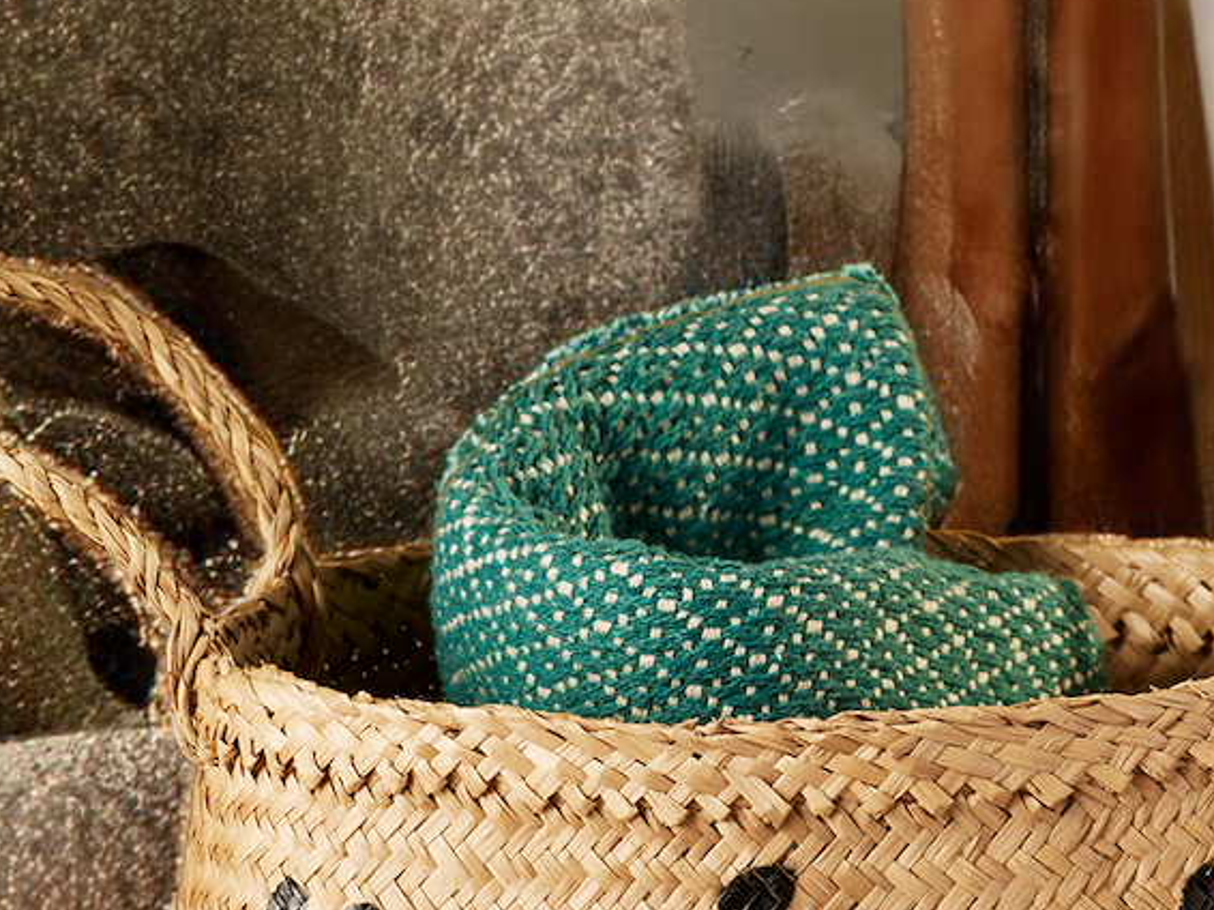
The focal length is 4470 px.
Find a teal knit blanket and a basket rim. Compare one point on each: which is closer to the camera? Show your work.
Teal knit blanket: at (734, 531), depth ≈ 115.8 cm
Basket rim: at (833, 741), depth ≈ 97.7 cm
Comparison: 97.7 < 115.8
Closer to the camera: basket rim
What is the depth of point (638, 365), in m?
1.147
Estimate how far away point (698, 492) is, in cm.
114.8
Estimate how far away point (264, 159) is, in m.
1.506
